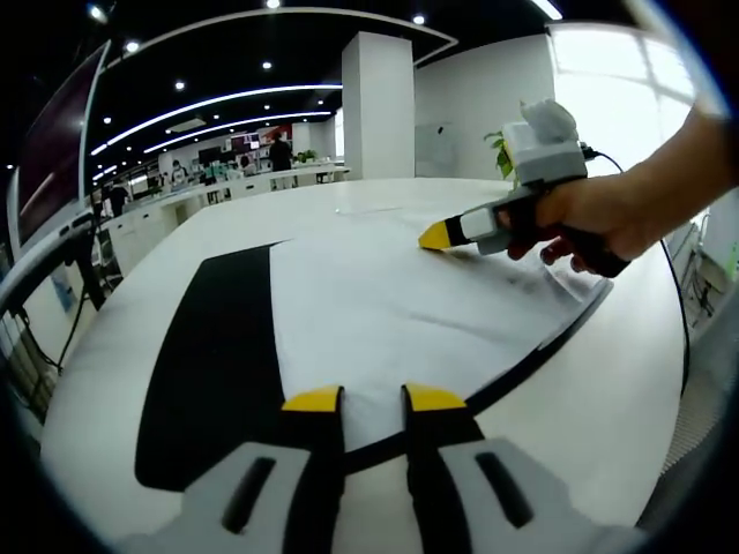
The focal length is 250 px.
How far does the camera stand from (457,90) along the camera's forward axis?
2.452 metres

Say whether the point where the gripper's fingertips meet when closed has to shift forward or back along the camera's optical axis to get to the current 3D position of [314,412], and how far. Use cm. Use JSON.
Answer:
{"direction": "back", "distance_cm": 3.1}

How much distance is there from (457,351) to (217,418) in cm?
14.9

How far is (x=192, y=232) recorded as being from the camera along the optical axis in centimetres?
46.2

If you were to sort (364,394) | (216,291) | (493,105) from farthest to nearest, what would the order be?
(493,105), (216,291), (364,394)

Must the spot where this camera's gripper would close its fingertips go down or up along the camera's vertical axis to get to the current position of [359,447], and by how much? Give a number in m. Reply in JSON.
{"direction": "down", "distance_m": 0.020}

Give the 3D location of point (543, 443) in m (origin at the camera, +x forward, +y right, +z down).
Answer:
(0.079, 0.088, 0.086)

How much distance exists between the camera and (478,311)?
0.558ft

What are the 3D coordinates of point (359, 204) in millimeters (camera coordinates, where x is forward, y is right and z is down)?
(545, -29, -167)

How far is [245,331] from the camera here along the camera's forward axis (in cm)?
16.7

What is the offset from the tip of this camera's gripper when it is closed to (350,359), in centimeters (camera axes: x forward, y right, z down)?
(2.6, -1.7, -0.8)

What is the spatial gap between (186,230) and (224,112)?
6.376 meters

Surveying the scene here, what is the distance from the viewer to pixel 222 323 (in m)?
0.174

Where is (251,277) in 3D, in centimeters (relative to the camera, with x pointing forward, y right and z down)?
(24.6, -13.4, 0.1)

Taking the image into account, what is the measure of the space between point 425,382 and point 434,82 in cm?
413.5

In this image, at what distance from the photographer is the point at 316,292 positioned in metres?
0.211

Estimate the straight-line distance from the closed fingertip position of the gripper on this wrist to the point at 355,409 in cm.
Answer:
1.6

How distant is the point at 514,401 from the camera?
0.108 meters

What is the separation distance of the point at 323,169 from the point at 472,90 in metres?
2.204

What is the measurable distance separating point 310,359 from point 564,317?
192 mm

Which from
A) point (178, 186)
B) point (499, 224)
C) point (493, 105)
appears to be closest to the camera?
point (499, 224)

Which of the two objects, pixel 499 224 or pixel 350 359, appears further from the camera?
pixel 499 224

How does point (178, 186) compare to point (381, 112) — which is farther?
point (178, 186)

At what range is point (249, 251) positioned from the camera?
318 millimetres

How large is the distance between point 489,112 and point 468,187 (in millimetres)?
2298

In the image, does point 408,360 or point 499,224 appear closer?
point 408,360

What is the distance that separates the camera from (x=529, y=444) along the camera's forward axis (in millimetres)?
81
